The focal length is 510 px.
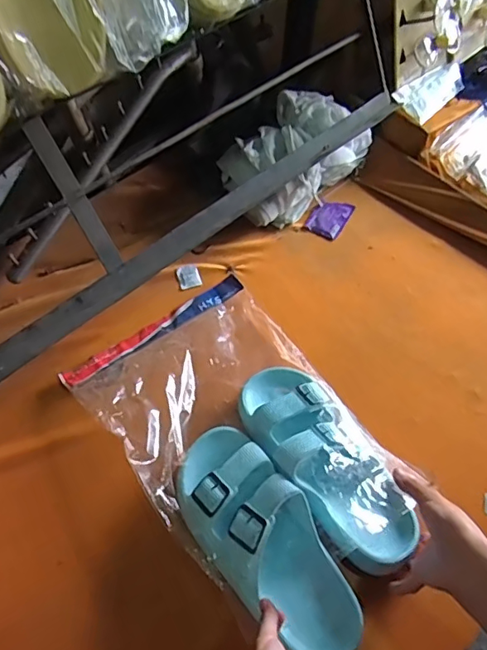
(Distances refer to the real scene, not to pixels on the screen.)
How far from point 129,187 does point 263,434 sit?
434 millimetres

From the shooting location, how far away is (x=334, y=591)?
48.7cm

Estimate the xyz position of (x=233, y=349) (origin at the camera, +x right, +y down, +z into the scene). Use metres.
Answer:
(-0.013, 0.032, 0.666)

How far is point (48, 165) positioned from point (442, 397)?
1.729ft

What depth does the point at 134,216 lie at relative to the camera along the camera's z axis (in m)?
0.782

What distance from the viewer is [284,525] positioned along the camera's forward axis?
51.2cm

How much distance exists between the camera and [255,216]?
77.2 cm

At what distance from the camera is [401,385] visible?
0.650 m

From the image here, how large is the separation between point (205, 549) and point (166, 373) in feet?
0.697

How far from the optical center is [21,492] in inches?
22.11

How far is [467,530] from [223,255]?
0.489 meters

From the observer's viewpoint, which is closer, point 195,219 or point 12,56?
point 12,56

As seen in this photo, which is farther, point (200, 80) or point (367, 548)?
point (200, 80)

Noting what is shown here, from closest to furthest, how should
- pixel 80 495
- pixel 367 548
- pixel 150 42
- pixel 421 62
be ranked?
pixel 150 42 → pixel 367 548 → pixel 80 495 → pixel 421 62

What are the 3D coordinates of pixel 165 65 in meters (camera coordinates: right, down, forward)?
(-0.106, -0.353, 0.695)

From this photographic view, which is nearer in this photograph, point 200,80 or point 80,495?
point 80,495

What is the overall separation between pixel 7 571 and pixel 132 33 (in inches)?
19.96

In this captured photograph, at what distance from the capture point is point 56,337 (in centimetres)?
55.2

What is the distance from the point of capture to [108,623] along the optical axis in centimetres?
50.3

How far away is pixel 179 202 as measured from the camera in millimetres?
835

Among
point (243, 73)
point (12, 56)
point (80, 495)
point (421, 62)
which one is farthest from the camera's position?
point (421, 62)

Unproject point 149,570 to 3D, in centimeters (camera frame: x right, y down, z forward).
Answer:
(-9.7, 25.4, 52.8)

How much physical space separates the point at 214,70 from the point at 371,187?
301 millimetres
